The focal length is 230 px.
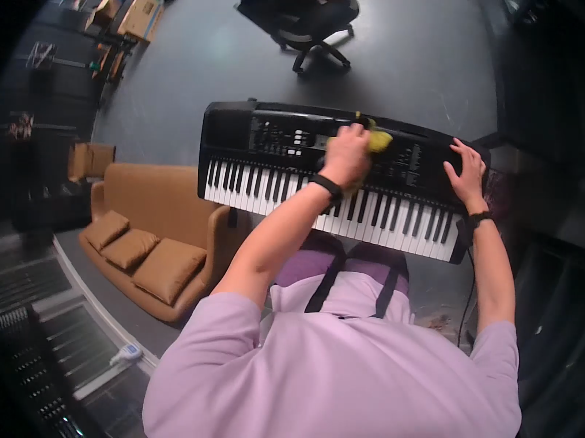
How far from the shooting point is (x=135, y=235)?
1.570 m

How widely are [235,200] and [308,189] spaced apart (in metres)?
0.387

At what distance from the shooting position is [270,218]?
394mm

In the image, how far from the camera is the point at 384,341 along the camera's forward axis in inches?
11.24

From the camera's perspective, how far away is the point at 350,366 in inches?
9.36

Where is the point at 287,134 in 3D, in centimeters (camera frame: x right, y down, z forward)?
(-1.8, -23.8, 60.1)

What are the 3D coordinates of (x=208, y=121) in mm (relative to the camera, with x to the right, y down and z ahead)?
(-300, -334, 691)

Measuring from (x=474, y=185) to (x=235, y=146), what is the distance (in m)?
0.694

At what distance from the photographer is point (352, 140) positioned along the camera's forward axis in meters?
0.457

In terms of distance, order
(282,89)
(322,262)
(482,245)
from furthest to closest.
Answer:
1. (282,89)
2. (322,262)
3. (482,245)

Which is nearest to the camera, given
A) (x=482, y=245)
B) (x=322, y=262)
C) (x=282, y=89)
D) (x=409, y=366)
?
(x=409, y=366)

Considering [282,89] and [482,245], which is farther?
[282,89]

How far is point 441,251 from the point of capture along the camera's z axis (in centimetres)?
54.3

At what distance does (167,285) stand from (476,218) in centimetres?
138.2

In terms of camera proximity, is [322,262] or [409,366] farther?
[322,262]

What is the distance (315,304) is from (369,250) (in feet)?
1.458

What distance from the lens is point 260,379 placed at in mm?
185

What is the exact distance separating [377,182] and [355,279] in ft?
0.862

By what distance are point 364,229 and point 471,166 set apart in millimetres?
344

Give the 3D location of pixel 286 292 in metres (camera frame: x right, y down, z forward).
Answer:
(-0.019, 0.194, 0.569)

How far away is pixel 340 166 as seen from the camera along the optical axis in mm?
449

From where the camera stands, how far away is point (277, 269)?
39.8cm

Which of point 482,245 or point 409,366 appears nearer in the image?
point 409,366
